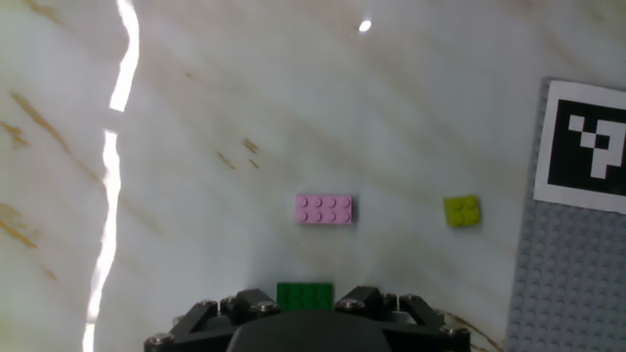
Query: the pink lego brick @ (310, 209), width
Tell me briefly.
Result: Somewhere near 0.015 m.
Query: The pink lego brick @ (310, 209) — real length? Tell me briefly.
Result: Approximately 0.031 m.
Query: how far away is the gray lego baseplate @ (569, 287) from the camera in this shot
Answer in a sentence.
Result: That's 0.257 m.
